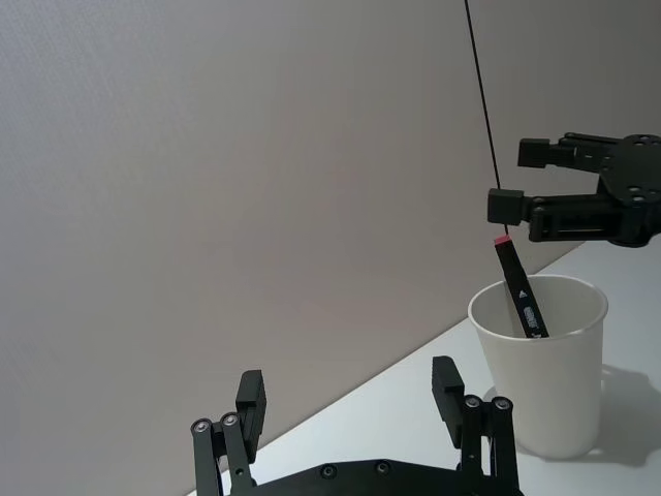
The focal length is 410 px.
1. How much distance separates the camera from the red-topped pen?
31 cm.
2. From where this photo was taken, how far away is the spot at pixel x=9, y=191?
27 cm.
